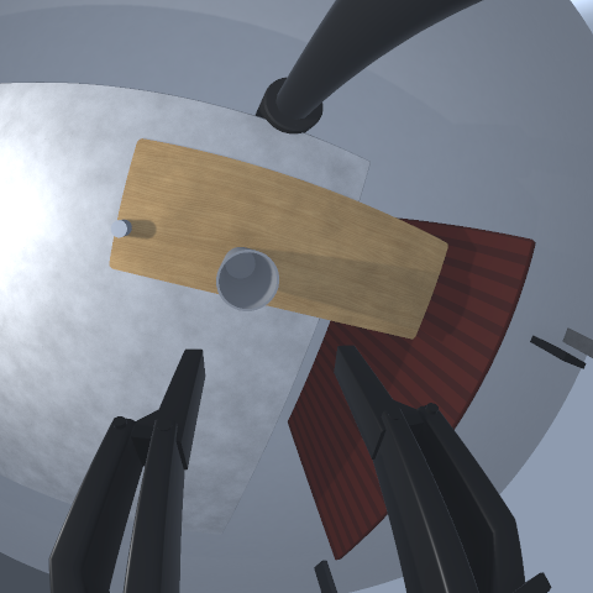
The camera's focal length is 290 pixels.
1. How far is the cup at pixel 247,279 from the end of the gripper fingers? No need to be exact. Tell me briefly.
I estimate 0.30 metres.
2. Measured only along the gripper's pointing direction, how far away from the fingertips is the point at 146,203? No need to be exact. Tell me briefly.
Roughly 0.31 metres ahead of the tips.
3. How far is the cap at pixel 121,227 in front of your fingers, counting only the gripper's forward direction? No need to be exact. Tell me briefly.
0.28 metres along the approach axis.
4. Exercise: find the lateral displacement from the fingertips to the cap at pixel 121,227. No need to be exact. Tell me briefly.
I'd say 0.19 metres to the left.
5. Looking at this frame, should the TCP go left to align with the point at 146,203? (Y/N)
Y
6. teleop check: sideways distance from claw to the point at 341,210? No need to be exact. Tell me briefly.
My estimate is 0.14 metres to the right.
